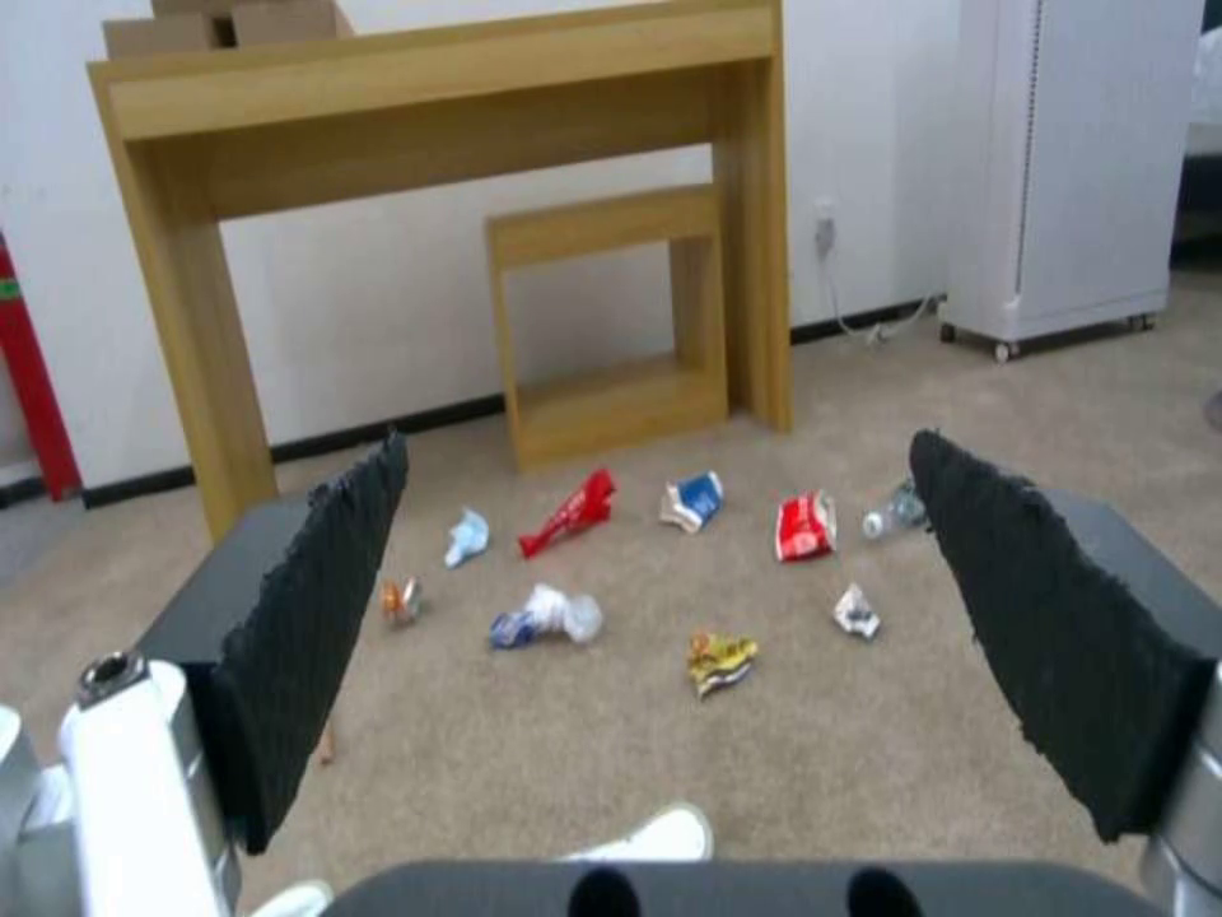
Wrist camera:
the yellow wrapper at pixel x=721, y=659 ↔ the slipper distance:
25 centimeters
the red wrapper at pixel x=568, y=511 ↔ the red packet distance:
45 centimeters
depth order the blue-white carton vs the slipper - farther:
The blue-white carton
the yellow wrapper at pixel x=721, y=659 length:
11 centimeters
